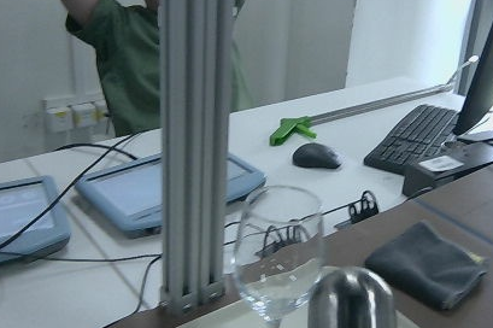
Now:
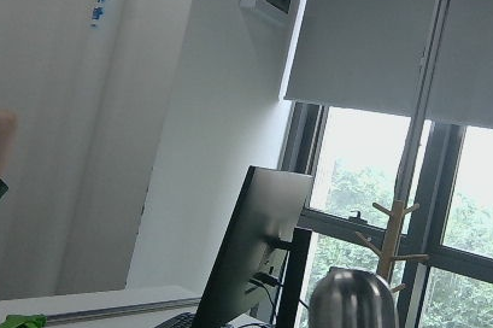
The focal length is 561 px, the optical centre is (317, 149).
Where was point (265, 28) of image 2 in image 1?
out of view
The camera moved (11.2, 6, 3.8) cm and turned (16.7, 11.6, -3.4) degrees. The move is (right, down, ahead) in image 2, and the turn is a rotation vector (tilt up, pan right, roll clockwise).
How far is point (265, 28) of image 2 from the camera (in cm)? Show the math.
Same point in image 1: out of view, so can't triangulate
Depth by eye ≈ 305.0 cm
